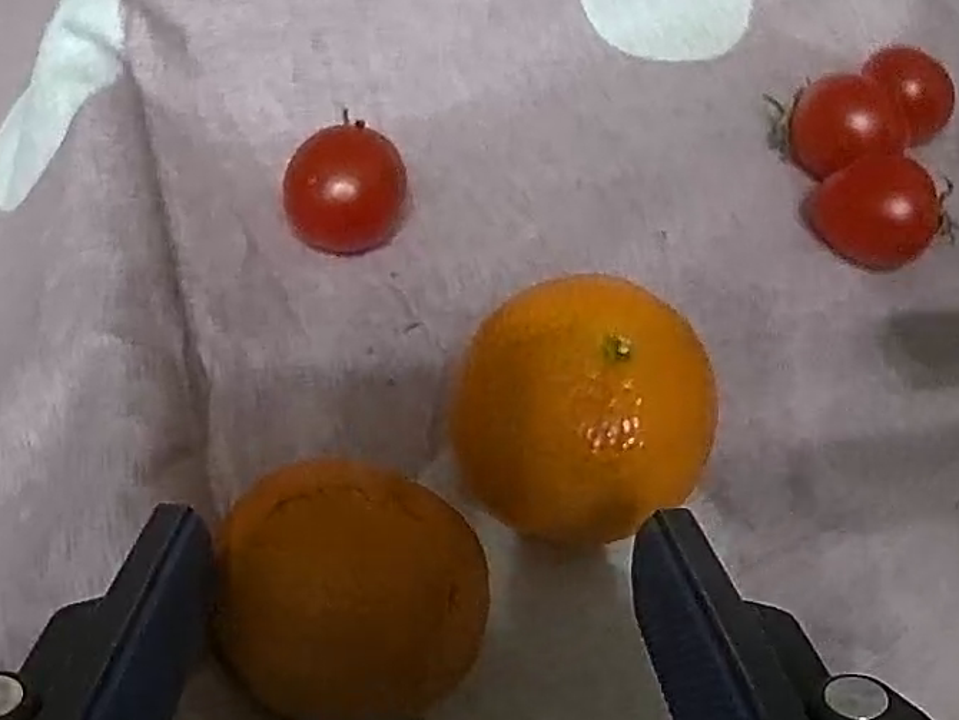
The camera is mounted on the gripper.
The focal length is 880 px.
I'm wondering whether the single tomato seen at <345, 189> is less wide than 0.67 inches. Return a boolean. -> false
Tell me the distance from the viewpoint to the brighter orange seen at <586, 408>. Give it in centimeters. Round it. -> 13
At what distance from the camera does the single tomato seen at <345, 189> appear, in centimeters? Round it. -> 19
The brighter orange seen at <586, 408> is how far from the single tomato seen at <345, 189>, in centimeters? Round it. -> 8
